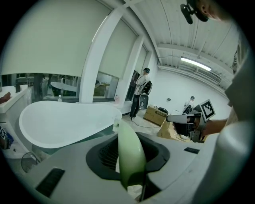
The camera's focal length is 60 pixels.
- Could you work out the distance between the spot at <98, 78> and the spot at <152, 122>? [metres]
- ~2.203 m
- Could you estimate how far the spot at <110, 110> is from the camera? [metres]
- It's about 1.138 m away.
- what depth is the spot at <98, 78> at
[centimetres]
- That's 123.8 cm.
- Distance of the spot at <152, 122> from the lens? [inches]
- I'd estimate 81.0 in.
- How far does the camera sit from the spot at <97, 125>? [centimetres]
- Maybe 102.1 cm.
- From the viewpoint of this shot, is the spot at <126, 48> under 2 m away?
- yes
